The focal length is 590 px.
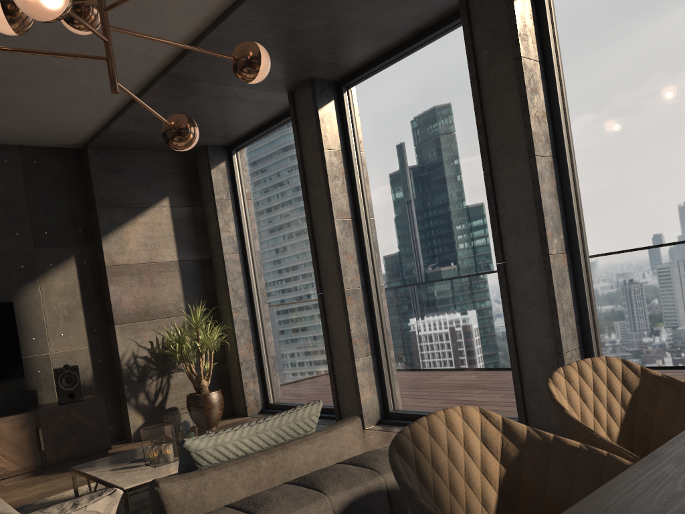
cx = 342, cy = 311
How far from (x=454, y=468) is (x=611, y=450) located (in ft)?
1.30

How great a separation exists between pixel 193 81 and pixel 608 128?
310cm

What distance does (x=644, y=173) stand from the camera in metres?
3.38

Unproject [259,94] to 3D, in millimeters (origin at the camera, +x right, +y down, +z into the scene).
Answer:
(-729, -1901, 5173)

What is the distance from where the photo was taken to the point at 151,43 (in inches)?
160

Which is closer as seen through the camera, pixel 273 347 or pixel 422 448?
pixel 422 448

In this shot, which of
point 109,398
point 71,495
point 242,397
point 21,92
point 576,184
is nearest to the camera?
point 576,184

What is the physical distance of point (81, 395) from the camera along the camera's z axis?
17.8 ft

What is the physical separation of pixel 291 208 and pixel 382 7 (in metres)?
2.35

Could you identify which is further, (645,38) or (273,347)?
(273,347)

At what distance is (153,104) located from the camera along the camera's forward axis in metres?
5.04

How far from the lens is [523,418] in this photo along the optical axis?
12.6 feet

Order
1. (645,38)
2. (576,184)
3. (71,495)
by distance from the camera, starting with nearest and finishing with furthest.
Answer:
1. (645,38)
2. (576,184)
3. (71,495)

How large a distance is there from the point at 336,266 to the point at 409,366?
106 cm

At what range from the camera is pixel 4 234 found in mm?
5569

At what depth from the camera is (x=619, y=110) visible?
3440mm

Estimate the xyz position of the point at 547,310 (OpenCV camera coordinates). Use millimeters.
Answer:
(1266, -2, 3648)

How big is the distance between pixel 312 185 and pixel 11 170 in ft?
9.65

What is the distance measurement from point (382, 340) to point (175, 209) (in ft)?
9.51

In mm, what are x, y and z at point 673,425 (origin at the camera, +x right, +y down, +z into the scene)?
(966, 332, 1722)

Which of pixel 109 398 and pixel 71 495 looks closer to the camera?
pixel 71 495

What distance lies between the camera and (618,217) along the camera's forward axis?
3.52 meters

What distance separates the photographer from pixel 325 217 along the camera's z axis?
202 inches
